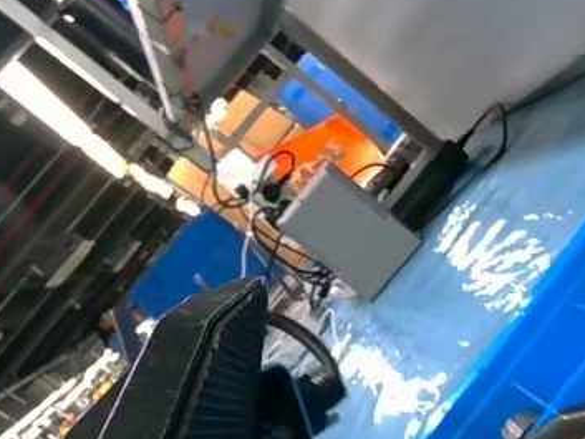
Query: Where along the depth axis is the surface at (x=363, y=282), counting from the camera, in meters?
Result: Approximately 0.927m.
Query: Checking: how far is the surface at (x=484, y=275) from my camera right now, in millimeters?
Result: Roughly 596mm.
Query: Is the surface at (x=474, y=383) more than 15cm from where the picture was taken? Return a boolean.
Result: True
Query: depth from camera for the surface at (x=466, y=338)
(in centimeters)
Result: Looks like 52.7cm.
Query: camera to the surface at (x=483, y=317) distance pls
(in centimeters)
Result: 53.1cm or so.
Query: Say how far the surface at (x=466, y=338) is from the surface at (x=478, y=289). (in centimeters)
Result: Roughly 7.5cm.
